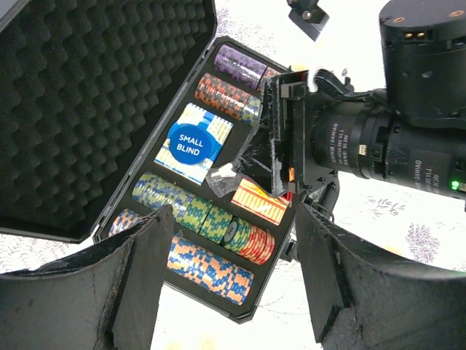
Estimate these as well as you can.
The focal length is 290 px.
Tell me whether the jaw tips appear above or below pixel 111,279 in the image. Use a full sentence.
The jaw tips appear above pixel 111,279 in the image.

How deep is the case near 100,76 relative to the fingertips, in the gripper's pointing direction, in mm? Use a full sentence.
The forward distance from the fingertips along the gripper's pointing direction to the case near 100,76 is 163 mm.

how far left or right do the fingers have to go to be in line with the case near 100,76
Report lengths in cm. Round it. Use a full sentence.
The side offset from the fingertips to the case near 100,76 works out to 13 cm left.

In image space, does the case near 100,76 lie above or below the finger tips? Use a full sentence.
In the image, the case near 100,76 is above the finger tips.

